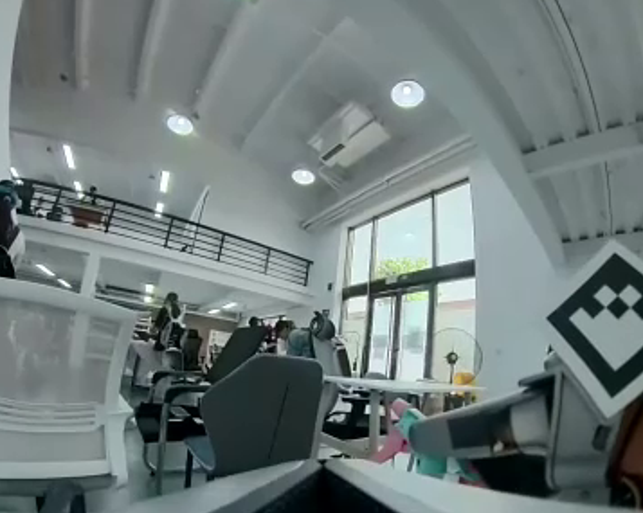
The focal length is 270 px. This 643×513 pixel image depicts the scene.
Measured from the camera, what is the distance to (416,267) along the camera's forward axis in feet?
15.367

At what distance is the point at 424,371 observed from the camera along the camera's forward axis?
3.953 metres

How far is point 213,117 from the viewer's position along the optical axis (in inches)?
204.32

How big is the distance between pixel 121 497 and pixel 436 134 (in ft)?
18.406

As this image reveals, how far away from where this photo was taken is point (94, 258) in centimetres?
425.8

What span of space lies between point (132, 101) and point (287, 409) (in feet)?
21.146

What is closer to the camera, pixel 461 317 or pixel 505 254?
pixel 505 254

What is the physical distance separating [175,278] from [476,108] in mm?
5469

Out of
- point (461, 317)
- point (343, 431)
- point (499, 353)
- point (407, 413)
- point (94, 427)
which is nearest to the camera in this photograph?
point (407, 413)

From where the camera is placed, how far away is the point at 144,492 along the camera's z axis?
0.865 m

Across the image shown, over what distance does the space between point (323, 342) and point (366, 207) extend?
429.7 cm

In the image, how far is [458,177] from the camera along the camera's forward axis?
4302 mm

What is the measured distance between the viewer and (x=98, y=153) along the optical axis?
4430 mm

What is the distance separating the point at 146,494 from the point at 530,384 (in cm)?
162.9

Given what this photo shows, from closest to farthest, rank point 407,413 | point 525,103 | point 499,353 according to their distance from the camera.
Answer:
point 407,413 < point 525,103 < point 499,353

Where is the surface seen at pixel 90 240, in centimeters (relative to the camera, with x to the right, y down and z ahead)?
(-427.5, -50.5, 421.4)

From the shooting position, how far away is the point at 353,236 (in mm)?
6165

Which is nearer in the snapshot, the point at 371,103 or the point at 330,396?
the point at 330,396

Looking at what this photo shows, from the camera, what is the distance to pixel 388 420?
1230mm

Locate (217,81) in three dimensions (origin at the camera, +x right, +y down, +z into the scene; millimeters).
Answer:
(-1796, -3205, 4472)

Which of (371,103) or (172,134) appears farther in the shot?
(172,134)

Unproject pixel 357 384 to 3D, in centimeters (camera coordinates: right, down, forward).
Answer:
(14.9, 50.6, 99.5)

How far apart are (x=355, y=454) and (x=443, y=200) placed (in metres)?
4.563
